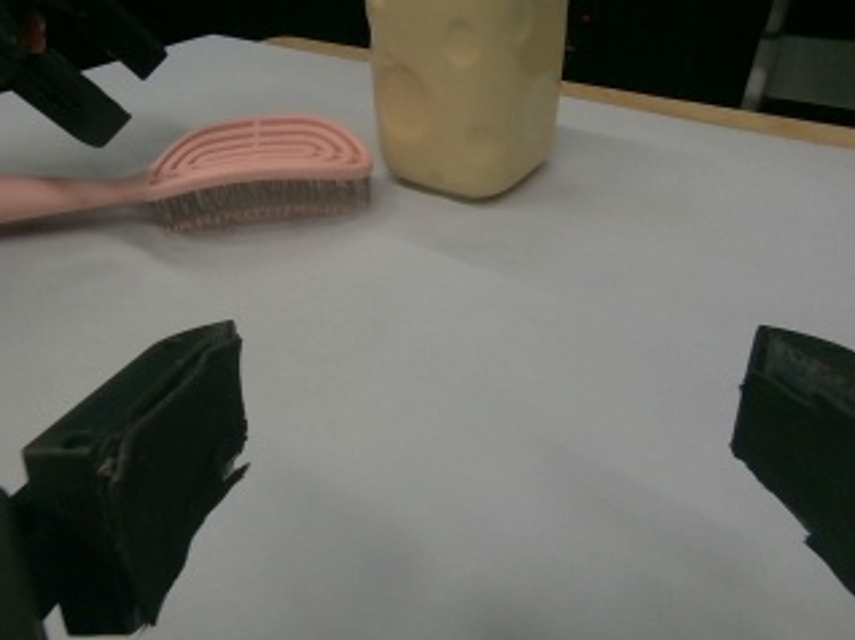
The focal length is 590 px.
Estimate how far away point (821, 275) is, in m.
0.25
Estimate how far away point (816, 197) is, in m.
0.30
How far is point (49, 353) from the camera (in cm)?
23.3
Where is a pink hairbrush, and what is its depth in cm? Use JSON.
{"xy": [270, 168], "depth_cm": 27.9}
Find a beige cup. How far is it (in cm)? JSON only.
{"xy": [466, 55], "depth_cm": 26.2}
